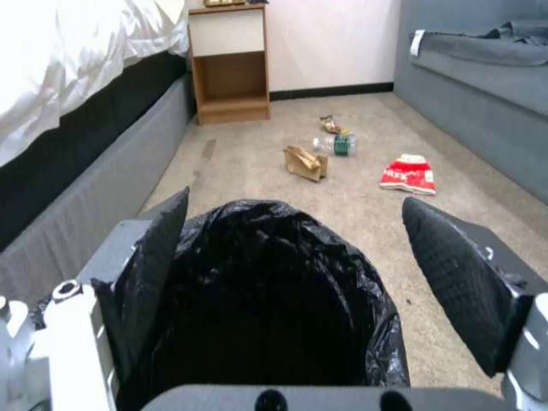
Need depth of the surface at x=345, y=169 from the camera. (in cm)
about 105.5 cm
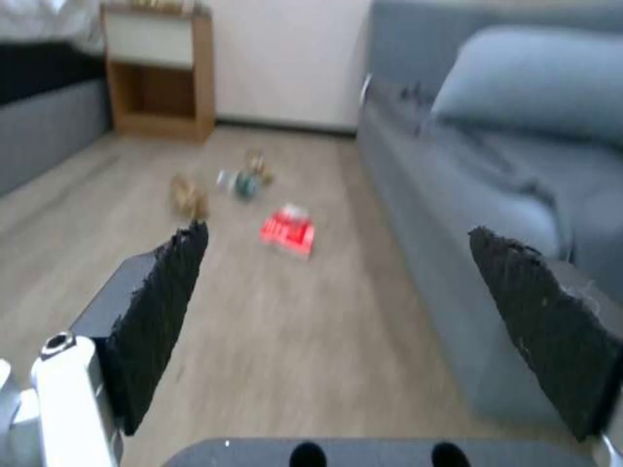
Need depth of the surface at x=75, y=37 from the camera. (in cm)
about 121.8 cm
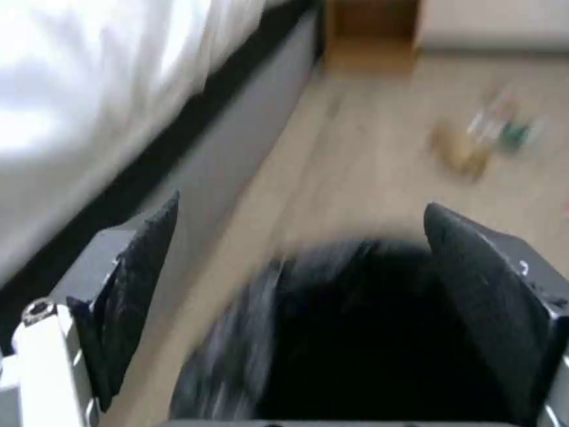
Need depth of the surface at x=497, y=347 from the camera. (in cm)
about 8.3 cm
